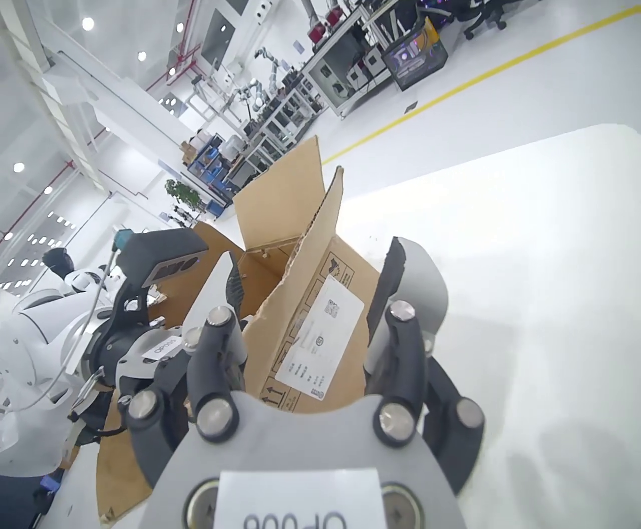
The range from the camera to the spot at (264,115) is 502cm.
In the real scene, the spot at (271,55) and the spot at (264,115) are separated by 125cm, point to point.
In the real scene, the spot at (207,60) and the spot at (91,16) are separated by 288cm, point to point.
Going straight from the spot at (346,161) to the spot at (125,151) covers 694cm.
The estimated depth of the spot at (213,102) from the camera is 562cm.
